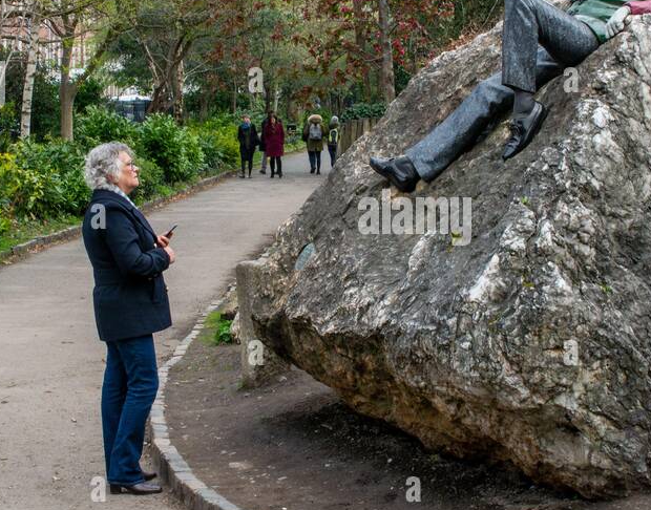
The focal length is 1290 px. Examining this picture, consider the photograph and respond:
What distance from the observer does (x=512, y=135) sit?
8140mm

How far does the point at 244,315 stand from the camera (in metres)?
11.0

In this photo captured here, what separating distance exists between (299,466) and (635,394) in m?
2.56

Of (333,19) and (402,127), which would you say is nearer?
(402,127)

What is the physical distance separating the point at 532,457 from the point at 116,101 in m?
47.0

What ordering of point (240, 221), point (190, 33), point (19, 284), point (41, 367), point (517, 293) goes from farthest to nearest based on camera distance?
point (190, 33), point (240, 221), point (19, 284), point (41, 367), point (517, 293)

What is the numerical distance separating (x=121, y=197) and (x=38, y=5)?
1949cm

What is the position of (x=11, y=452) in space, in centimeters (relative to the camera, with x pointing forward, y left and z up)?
(960, 228, -144)

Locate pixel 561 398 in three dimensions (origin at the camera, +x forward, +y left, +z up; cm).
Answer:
(683, -126, -77)

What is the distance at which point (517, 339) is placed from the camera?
22.4 feet

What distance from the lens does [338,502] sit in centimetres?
783

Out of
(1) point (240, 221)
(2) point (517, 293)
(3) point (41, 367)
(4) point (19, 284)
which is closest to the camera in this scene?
(2) point (517, 293)

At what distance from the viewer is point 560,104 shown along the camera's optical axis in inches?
319

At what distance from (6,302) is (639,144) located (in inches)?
417

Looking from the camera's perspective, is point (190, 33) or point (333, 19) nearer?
point (333, 19)

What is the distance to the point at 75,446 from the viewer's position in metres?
9.81

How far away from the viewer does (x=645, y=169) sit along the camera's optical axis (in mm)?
7522

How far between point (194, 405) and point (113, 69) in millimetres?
43253

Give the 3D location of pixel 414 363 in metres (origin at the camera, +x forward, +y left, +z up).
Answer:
(7.34, -0.51, -0.62)

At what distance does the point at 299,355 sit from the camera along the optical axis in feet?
28.4

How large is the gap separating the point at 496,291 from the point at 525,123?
60.9 inches

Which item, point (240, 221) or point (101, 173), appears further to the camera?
point (240, 221)

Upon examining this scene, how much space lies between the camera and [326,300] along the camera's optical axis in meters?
8.28
